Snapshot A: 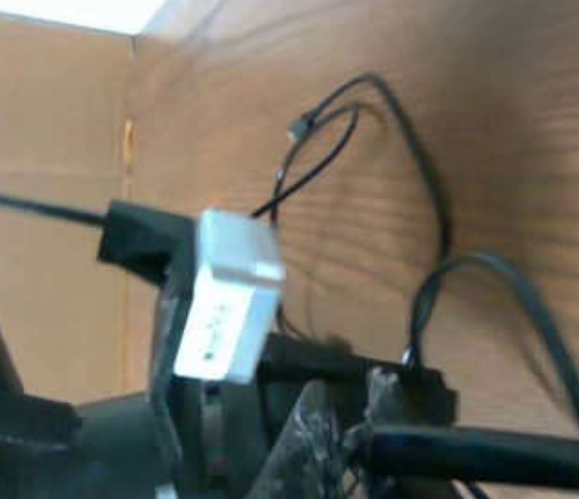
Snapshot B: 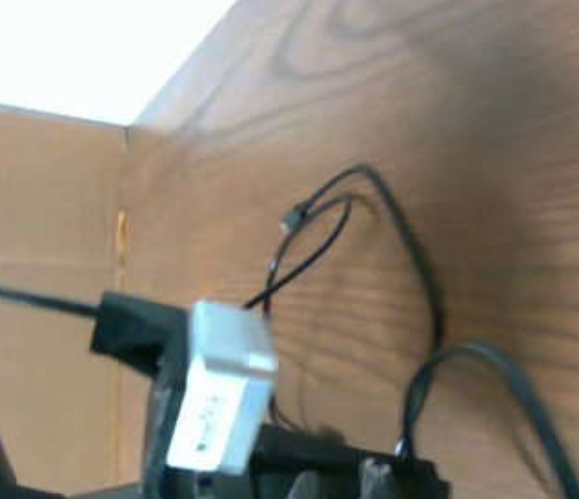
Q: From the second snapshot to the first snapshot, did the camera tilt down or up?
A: down
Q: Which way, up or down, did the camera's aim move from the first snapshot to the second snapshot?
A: up
